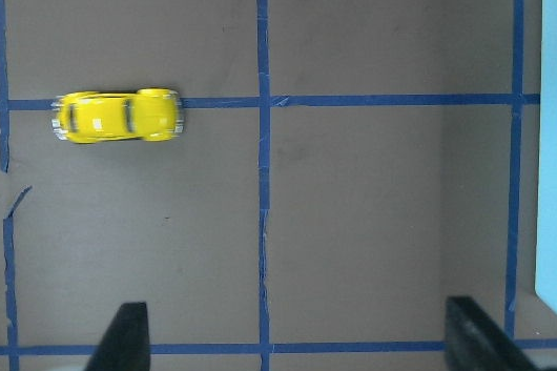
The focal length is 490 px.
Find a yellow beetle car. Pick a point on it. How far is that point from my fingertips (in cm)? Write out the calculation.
Where the fingertips would meet: at (294, 312), depth ≈ 16.0 cm
Yellow beetle car: at (148, 115), depth ≈ 43.1 cm
Ahead = object depth - fingertip depth = 43.1 - 16.0 = 27.1 cm
Right of the fingertips ≈ -11.1 cm
Down from the fingertips ≈ -7.3 cm
Straight-line distance = √(ahead² + right² + down²) = √(27.1² + (-11.1)² + (-7.3)²) = 30.2 cm
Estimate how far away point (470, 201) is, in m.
0.463
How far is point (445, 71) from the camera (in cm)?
45.4
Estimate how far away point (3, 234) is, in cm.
46.6
